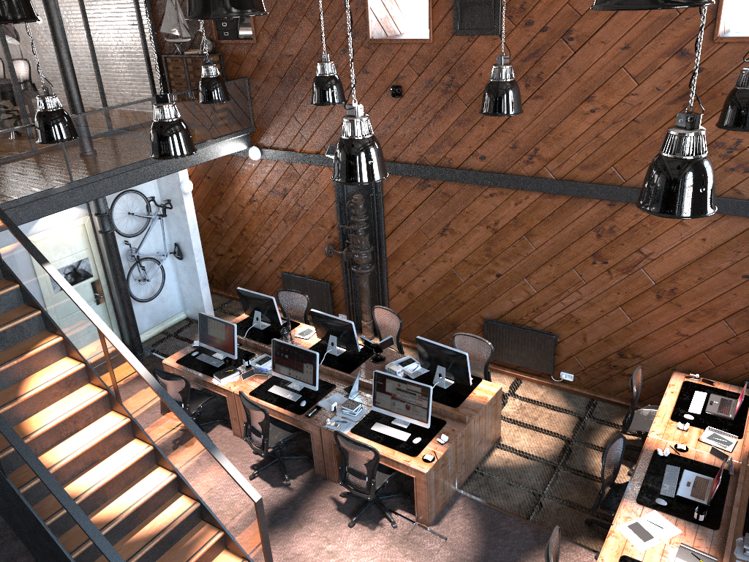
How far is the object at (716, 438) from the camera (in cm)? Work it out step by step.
Endpoints: (702, 433), (735, 445)
Real size ~ 35.3 cm
Size in pixels = sqrt((735 - 702)**2 + (445 - 433)**2) = 35 px
Focal length ~ 650 px
Depth = focal length * real size / size in pixels = 650 * 35.3 / 35 = 655.6 cm
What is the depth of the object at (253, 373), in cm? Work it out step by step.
Endpoints: (241, 377), (267, 371)
Real size ~ 33.5 cm
Size in pixels = sqrt((267 - 241)**2 + (377 - 371)**2) = 27 px
Depth = focal length * real size / size in pixels = 650 * 33.5 / 27 = 806.5 cm
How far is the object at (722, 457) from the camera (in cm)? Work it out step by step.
Endpoints: (711, 446), (733, 469)
Real size ~ 30.5 cm
Size in pixels = sqrt((733 - 711)**2 + (469 - 446)**2) = 32 px
Depth = focal length * real size / size in pixels = 650 * 30.5 / 32 = 619.5 cm
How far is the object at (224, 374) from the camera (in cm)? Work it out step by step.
Endpoints: (212, 381), (240, 371)
Real size ~ 36.7 cm
Size in pixels = sqrt((240 - 212)**2 + (381 - 371)**2) = 30 px
Depth = focal length * real size / size in pixels = 650 * 36.7 / 30 = 795.2 cm
